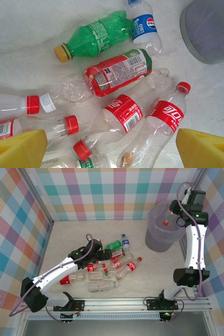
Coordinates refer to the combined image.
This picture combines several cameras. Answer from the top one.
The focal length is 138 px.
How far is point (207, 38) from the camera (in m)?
0.340
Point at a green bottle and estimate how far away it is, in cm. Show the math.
Pixel: (101, 33)
Edge pixels: (88, 24), (100, 52)
Apparent size = √((100 - 88)² + (52 - 24)²) = 30 px
Actual size ≈ 5.4 cm
Distance = focal length · actual size / apparent size = 138 · 5.4 / 30 = 24.8 cm
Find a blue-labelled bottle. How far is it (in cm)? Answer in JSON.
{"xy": [143, 25], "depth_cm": 28.8}
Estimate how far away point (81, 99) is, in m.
0.267
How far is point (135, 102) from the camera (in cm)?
24.6
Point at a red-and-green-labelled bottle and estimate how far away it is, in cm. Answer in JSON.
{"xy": [119, 71], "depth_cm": 23.6}
